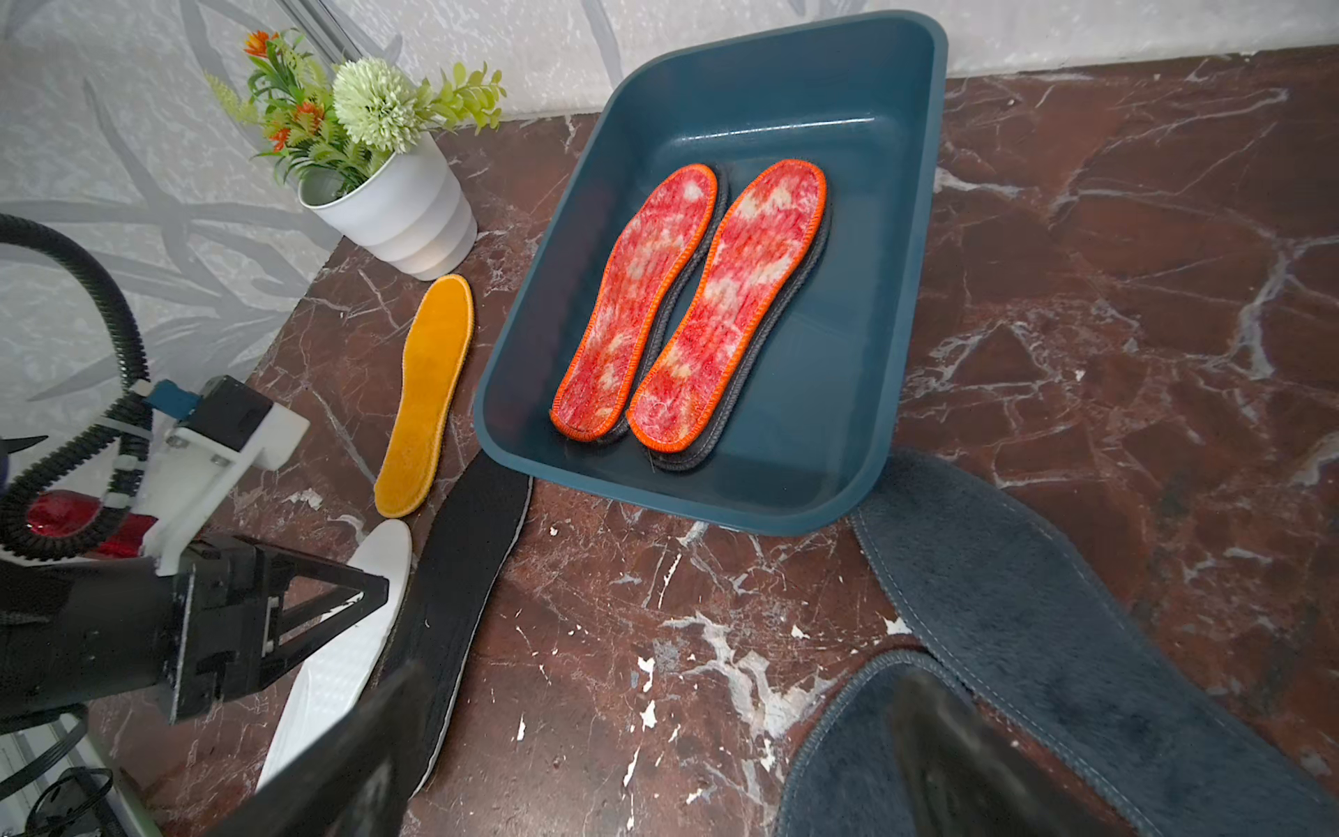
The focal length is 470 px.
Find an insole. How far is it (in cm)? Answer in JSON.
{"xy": [443, 321], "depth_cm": 46.1}
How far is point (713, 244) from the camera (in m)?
0.361
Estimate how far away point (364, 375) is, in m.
0.480
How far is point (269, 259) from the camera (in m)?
0.619
